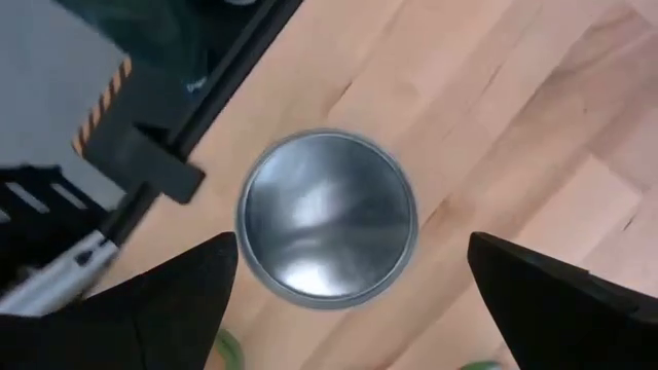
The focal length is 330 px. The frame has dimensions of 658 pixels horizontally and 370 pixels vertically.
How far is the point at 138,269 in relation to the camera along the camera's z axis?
0.236 meters

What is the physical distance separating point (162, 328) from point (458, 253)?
7.48 inches

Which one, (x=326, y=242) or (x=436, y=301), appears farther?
(x=436, y=301)

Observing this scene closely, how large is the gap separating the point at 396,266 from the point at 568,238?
15.5 centimetres

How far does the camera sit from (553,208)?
20.8cm

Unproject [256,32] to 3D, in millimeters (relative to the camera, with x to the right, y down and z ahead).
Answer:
(-44, -98, 211)

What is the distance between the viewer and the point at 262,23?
0.690ft

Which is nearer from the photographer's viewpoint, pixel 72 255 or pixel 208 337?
pixel 208 337

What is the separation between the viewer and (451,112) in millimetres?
208

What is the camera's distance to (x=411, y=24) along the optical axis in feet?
0.673

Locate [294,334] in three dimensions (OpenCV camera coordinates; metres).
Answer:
(-0.022, 0.101, 0.230)

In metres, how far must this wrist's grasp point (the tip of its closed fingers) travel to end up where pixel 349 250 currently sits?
0.012

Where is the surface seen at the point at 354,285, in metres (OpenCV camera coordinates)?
(0.010, 0.036, 0.122)

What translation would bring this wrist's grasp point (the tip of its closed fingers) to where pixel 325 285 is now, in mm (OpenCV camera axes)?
(-11, 17, 14)

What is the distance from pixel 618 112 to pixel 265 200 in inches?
8.61

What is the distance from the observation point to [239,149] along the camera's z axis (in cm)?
22.2

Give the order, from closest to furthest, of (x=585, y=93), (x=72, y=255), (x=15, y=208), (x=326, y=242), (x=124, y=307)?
(x=124, y=307), (x=326, y=242), (x=585, y=93), (x=72, y=255), (x=15, y=208)

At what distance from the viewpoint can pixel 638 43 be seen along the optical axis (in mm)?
196

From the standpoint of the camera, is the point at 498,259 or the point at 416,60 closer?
the point at 498,259

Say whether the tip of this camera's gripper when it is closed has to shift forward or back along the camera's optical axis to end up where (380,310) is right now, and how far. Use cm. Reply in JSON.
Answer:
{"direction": "forward", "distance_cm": 11.4}

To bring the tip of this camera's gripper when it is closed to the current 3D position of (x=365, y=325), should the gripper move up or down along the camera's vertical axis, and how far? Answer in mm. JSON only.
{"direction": "down", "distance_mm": 74}

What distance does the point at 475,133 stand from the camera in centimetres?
20.8

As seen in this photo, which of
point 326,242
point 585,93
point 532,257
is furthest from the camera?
point 585,93

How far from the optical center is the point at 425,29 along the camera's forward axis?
0.672 ft

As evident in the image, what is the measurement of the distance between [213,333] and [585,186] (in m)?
0.227

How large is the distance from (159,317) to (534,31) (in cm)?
23.9

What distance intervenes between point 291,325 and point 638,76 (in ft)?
0.871
